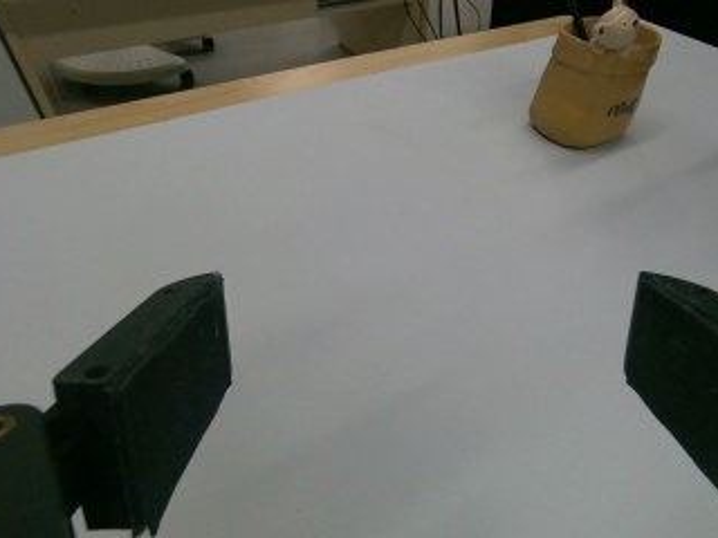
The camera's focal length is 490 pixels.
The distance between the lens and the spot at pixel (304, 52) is 2036 millimetres.
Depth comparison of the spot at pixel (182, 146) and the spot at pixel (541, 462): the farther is the spot at pixel (182, 146).
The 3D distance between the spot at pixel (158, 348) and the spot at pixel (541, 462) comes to 178 millimetres.
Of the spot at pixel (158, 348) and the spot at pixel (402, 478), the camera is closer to the spot at pixel (158, 348).
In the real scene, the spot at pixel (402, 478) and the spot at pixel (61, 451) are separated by 155 millimetres, point to point.
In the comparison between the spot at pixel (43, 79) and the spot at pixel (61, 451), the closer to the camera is the spot at pixel (61, 451).
